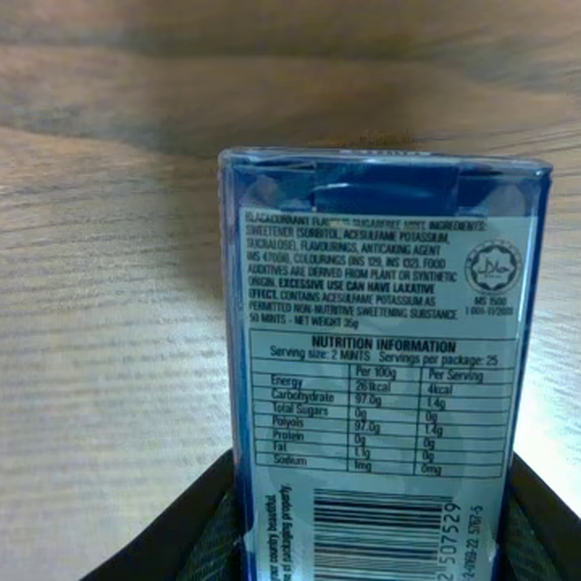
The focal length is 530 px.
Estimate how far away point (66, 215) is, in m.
0.116
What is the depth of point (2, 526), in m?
0.143
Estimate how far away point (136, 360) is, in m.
0.128
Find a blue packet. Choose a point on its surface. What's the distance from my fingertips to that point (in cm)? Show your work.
Where the fingertips would meet: at (358, 476), depth ≈ 9.5 cm
Blue packet: at (383, 241), depth ≈ 6.0 cm
Forward = object depth - fingertip depth = 6.0 - 9.5 = -3.5 cm
Right of the fingertips ≈ 0.3 cm
Down from the fingertips ≈ -3.9 cm
Straight-line distance = sqrt(forward^2 + right^2 + down^2) = sqrt((-3.5)^2 + 0.3^2 + (-3.9)^2) = 5.2 cm
